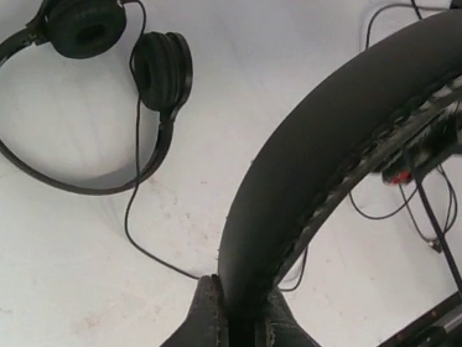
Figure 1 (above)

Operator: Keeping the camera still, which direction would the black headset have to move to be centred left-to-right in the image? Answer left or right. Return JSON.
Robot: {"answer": "right"}
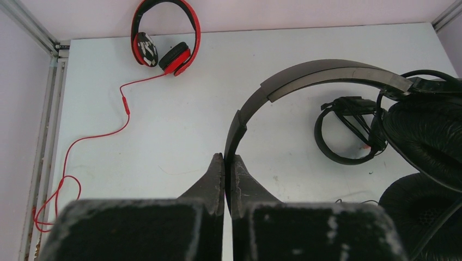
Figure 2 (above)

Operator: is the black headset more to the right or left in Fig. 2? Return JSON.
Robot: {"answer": "right"}
